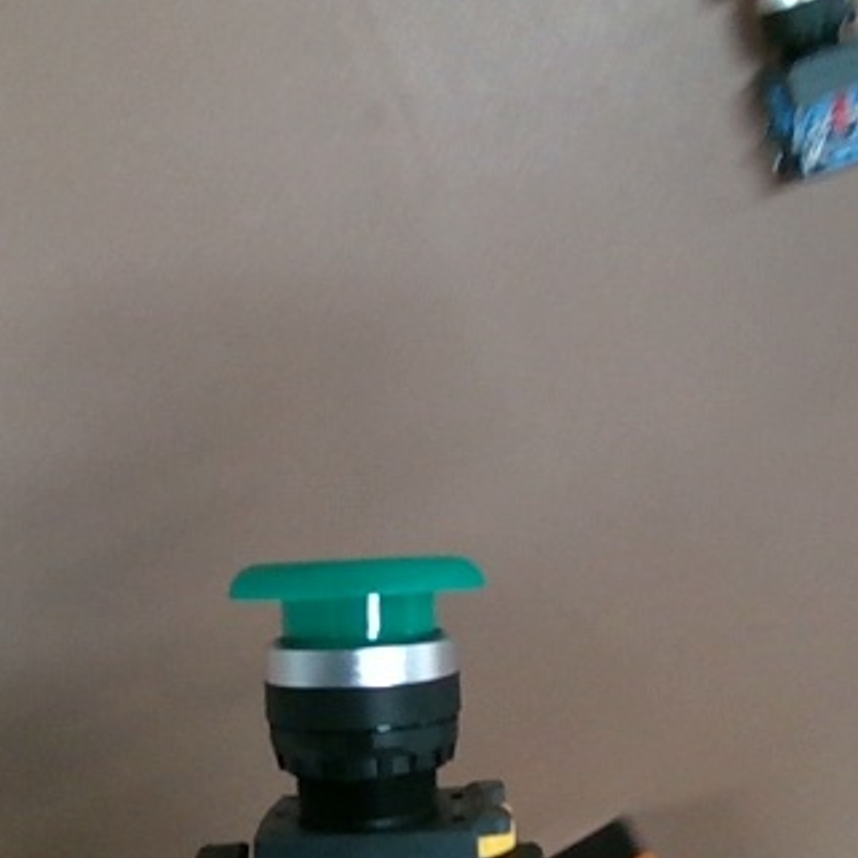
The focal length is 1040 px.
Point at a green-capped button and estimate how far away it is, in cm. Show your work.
Pixel: (338, 602)
Edge pixels: (355, 559), (359, 644)
Apparent size = √((359 − 355)² + (644 − 559)²) = 85 px
True size ≈ 1.2 cm
Distance = focal length × true size ÷ apparent size = 1040 × 1.2 ÷ 85 = 14.7 cm
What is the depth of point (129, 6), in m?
0.354
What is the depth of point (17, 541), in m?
0.405
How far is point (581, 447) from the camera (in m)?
0.418
